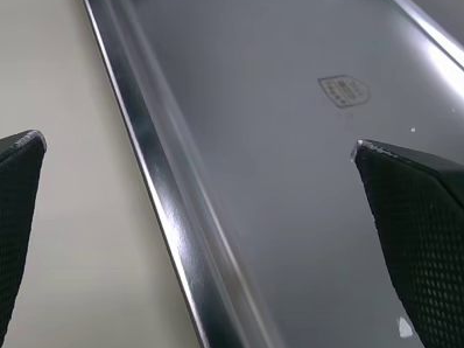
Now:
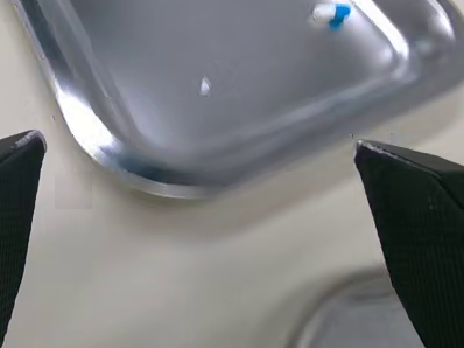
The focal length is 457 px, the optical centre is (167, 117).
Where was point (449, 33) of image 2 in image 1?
out of view
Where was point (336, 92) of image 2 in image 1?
out of view
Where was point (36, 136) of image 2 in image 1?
on the gripper
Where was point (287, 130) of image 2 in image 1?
out of view
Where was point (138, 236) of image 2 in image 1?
out of view
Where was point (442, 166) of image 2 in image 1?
on the gripper
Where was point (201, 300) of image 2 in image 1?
out of view
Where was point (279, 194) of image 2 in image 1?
out of view
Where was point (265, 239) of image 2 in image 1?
out of view
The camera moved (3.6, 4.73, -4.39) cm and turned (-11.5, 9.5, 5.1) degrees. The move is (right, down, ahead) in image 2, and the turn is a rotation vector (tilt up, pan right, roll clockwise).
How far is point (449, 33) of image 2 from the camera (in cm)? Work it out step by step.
Match in image 1: out of view, so can't triangulate
Estimated depth: about 22.5 cm
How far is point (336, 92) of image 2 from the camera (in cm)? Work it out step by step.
Match in image 1: out of view, so can't triangulate
Estimated depth: about 21.9 cm
